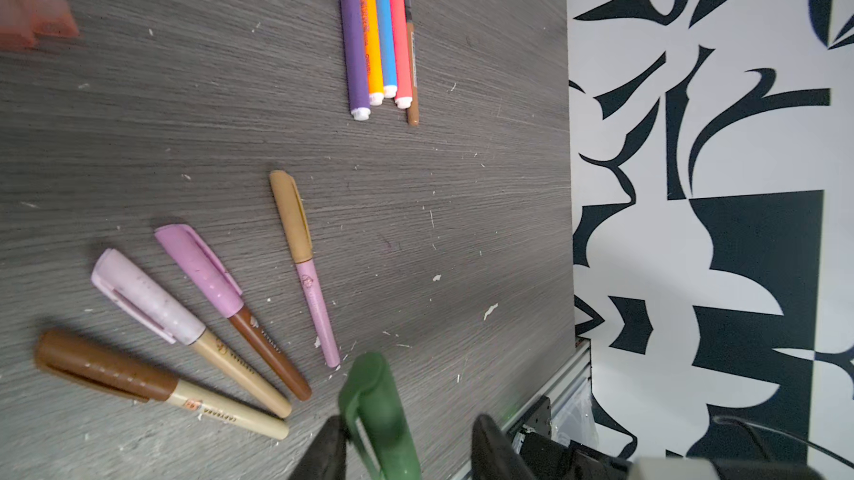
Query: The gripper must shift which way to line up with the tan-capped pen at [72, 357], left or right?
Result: Left, as far as I can tell.
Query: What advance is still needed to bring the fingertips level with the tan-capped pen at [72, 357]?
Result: Roughly 50 mm ahead of the tips.
